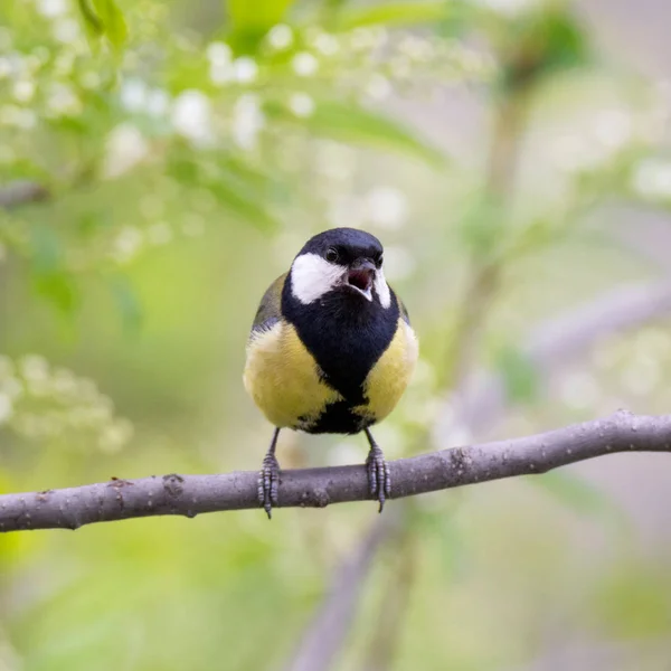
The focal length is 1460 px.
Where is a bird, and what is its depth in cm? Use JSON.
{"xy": [330, 351], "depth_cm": 47.7}
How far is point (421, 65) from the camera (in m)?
0.457
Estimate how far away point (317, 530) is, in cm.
58.8
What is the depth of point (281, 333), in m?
0.486
